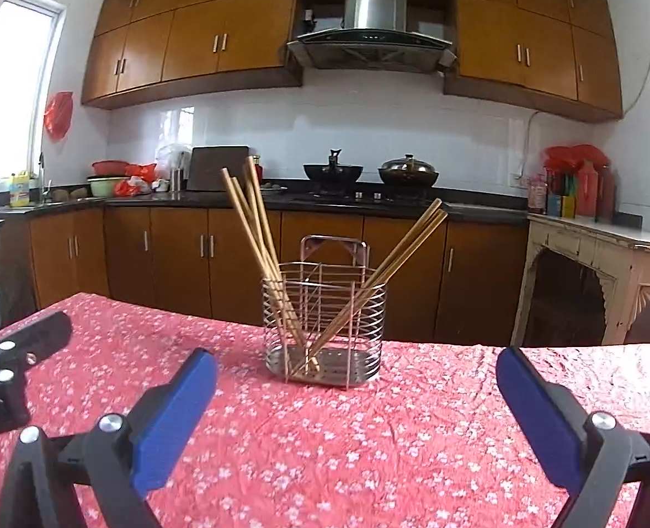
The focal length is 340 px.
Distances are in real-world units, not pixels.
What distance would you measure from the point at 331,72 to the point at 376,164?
2.174ft

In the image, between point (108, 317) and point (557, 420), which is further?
point (108, 317)

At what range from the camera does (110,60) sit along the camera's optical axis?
167.8cm

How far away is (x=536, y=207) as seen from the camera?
1.74 meters

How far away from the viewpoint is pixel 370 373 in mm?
401

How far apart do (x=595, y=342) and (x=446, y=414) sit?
114.0cm

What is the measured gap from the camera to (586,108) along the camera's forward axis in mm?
1389

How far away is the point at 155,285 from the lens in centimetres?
172.5

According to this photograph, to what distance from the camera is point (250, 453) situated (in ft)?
0.89

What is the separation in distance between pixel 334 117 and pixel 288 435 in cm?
194.1

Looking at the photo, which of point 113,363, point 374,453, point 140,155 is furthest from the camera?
point 140,155

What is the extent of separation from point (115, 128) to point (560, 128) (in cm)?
326.9

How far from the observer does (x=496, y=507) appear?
0.20 metres

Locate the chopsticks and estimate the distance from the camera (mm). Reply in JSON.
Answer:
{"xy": [254, 229], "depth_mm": 403}

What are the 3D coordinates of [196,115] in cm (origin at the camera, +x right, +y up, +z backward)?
(-90.7, 100.7, -206.0)

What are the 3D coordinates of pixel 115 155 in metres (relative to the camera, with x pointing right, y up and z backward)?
(-1.677, 0.836, -2.213)

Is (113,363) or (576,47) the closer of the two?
(113,363)

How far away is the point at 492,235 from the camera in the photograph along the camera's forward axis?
140.2 centimetres
